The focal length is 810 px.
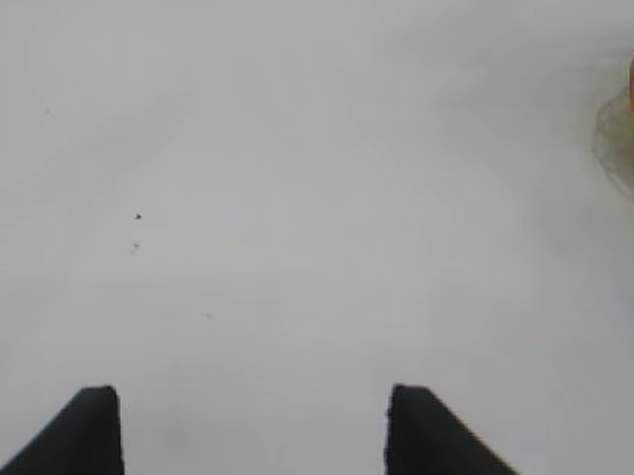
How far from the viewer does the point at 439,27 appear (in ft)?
1.726

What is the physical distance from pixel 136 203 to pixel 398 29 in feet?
0.681

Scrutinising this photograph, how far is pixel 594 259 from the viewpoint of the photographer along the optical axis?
42.1 cm

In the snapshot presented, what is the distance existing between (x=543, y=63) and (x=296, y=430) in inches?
11.08

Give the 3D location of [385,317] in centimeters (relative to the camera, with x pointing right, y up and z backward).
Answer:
(3.3, -3.9, -39.7)

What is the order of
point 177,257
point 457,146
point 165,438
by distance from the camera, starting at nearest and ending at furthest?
point 165,438 < point 177,257 < point 457,146

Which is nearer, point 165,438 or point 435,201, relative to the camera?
point 165,438

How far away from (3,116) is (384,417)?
0.941ft

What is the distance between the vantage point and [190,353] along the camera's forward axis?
38.2cm

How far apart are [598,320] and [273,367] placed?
0.516ft

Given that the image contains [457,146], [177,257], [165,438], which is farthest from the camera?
[457,146]

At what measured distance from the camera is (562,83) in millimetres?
497

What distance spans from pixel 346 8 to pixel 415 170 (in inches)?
5.65

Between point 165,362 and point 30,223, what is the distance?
11.7 cm

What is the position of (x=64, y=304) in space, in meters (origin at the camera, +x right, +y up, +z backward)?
(-0.126, -0.034, -0.396)

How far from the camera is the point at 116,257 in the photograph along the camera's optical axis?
0.414 metres

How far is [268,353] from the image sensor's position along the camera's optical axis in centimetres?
38.3

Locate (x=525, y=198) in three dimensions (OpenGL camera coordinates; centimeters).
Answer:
(11.0, 2.1, -44.3)

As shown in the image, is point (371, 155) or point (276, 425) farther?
point (371, 155)

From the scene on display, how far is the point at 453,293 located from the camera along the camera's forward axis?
0.406m

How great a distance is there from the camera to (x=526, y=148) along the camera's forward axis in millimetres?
466

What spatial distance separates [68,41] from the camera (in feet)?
1.689
